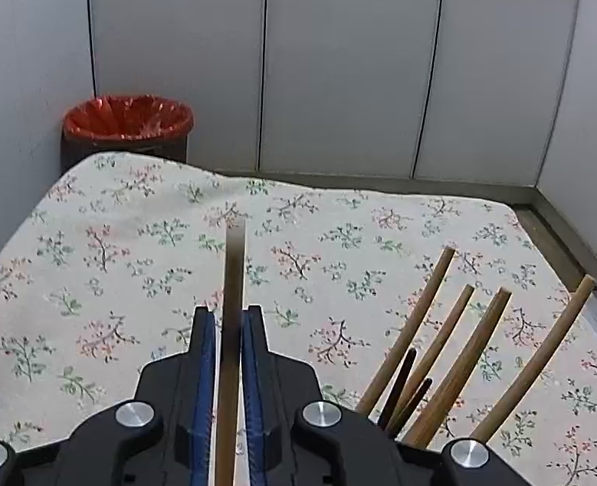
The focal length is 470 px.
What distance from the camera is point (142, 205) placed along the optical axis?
1.702ft

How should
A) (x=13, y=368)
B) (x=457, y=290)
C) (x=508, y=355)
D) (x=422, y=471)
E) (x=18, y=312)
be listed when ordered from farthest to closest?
(x=457, y=290)
(x=508, y=355)
(x=18, y=312)
(x=13, y=368)
(x=422, y=471)

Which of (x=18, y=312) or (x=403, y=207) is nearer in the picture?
(x=18, y=312)

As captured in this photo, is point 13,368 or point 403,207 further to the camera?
point 403,207

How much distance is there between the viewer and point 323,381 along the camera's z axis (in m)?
0.38

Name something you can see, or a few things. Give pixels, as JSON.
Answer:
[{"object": "wooden chopstick", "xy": [234, 283]}]

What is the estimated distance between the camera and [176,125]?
828 mm

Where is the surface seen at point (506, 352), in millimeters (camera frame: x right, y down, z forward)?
(203, 107, 417)

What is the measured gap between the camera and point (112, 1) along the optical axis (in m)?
0.88

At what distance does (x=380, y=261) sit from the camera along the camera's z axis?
1.678ft

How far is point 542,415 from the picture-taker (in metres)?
0.36

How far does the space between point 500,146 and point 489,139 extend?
4.2cm

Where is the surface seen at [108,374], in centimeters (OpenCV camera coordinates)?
(-15.0, 10.9, 35.0)

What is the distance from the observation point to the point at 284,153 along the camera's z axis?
1.14 metres

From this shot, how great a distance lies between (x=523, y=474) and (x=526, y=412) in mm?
64

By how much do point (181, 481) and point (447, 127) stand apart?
3.890 ft

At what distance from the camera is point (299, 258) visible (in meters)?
0.50

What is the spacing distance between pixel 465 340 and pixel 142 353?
294mm
